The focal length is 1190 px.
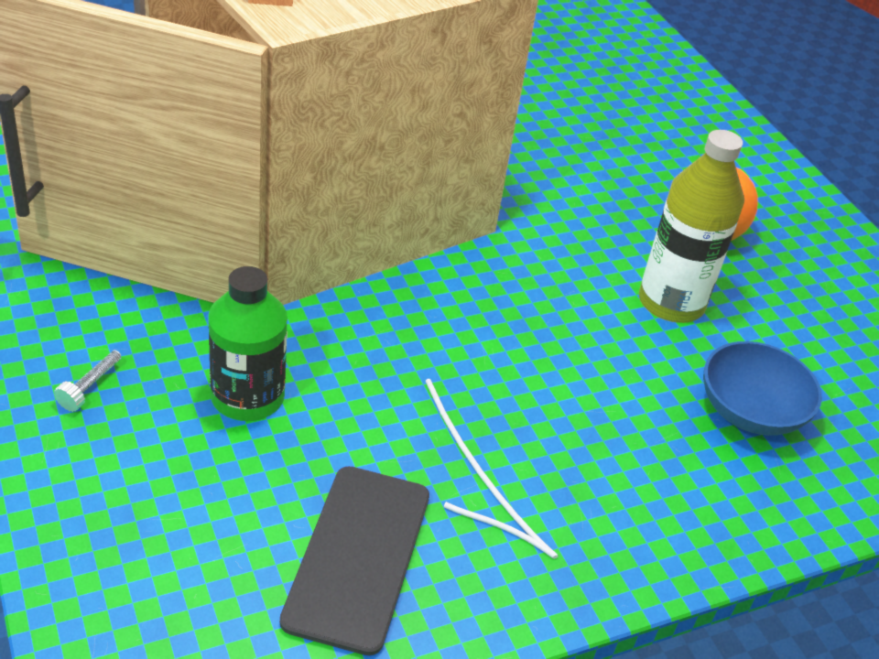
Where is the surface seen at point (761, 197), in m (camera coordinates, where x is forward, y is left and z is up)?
(1.304, -0.354, 0.145)

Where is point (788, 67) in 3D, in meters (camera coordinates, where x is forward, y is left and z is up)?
(3.094, -0.911, 0.684)

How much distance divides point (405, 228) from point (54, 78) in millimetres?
340

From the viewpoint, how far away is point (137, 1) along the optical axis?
2.432 metres

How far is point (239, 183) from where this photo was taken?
97.9 cm

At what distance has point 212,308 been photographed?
940 millimetres

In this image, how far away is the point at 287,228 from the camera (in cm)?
103.1

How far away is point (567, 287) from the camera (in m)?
1.155

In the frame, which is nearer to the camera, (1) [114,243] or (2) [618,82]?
(1) [114,243]

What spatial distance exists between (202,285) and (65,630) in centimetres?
35.1

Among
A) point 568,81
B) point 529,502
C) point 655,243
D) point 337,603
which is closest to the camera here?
point 337,603

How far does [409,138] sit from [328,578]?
398 millimetres

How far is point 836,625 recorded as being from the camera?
1832 millimetres

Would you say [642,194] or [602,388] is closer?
[602,388]

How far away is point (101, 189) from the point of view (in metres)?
1.026

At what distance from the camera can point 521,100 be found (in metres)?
1.393

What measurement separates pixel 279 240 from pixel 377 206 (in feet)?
0.330
